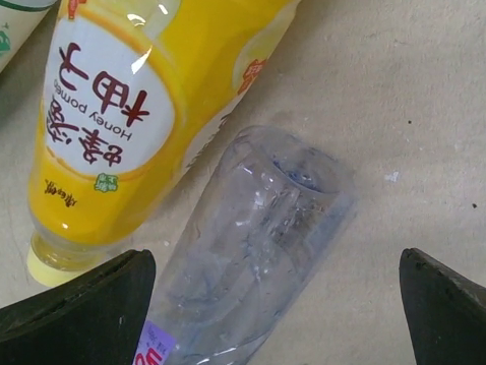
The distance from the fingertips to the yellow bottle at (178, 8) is 3.2 in.
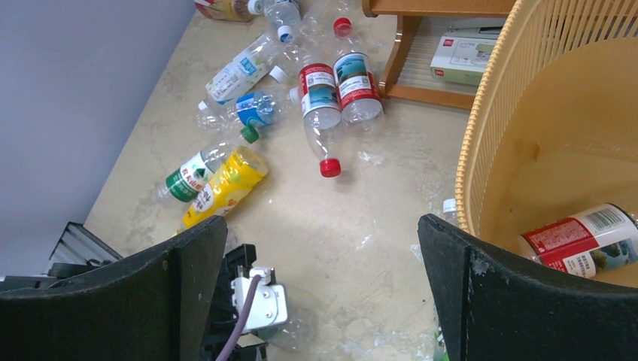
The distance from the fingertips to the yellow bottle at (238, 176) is 16.3 in.
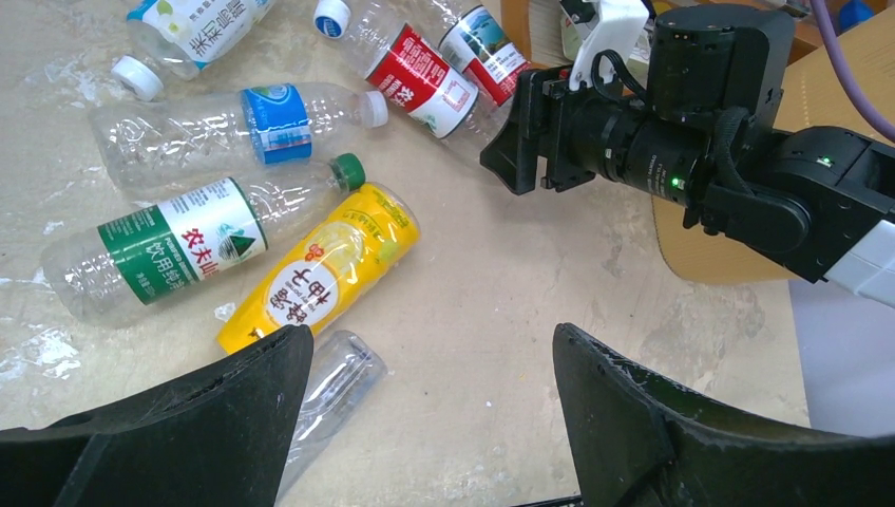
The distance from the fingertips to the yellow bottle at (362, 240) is 8.7 in.
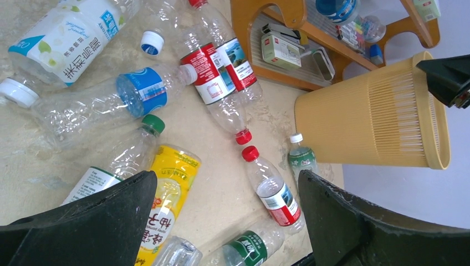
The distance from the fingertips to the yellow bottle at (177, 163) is 7.7 in.
